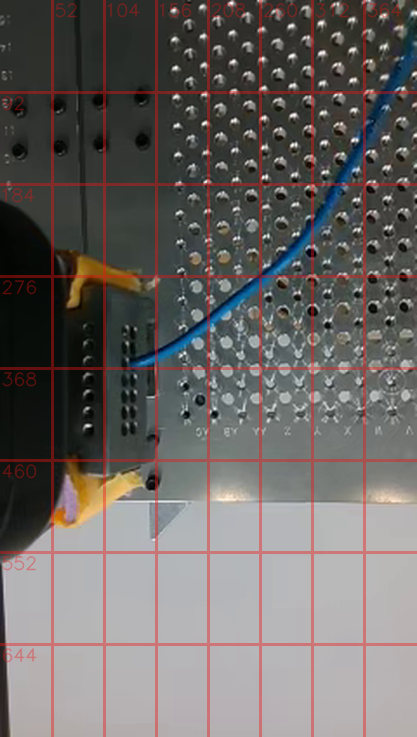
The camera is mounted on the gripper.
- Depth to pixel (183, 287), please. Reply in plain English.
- Roughly 36.8 cm from the viewpoint.
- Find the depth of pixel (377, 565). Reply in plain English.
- 36.9 cm or so.
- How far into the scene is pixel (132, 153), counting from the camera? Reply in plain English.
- Roughly 37.0 cm.
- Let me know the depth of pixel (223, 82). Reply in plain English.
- I'd estimate 36.3 cm.
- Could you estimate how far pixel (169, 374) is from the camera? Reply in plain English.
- Estimated at 37.1 cm.
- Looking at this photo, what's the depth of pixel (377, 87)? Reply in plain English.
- Close to 34.9 cm.
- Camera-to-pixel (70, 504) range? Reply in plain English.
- It's 11.0 cm away.
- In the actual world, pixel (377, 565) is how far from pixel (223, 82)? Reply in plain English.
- Approximately 35.3 cm.
